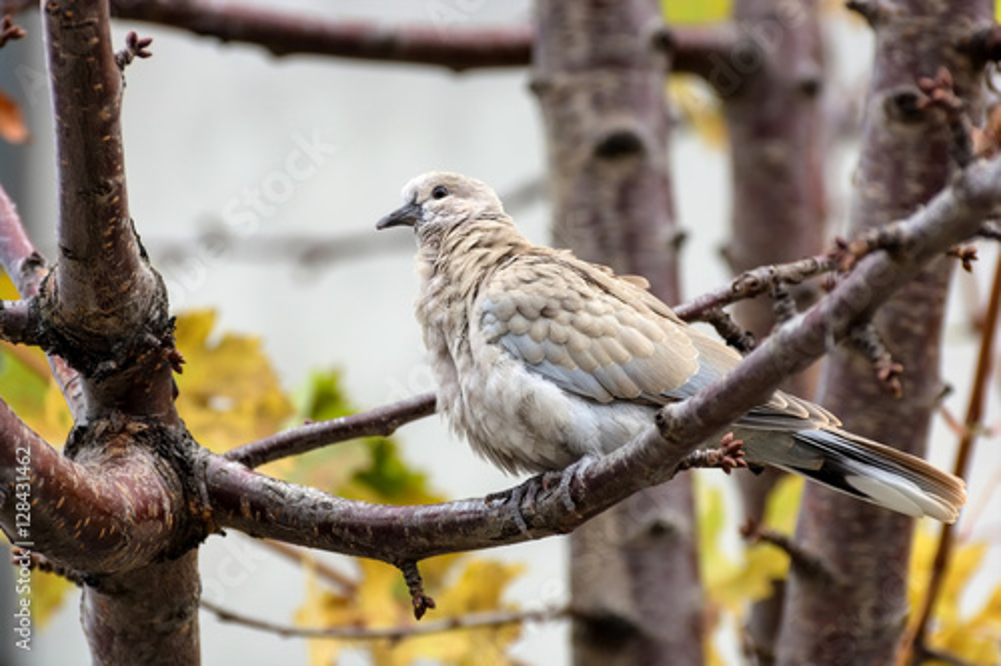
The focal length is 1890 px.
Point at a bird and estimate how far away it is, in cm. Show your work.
Location: (601, 361)
Opposite edges: (377, 229), (953, 521)
Apparent size = √((953 − 377)² + (521 − 229)²) = 646 px
True size ≈ 29.0 cm
Distance from the camera = focal length × true size ÷ apparent size = 1890 × 29.0 ÷ 646 = 84.8 cm
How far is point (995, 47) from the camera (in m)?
0.915
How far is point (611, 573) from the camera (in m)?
1.094
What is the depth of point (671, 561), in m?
1.095
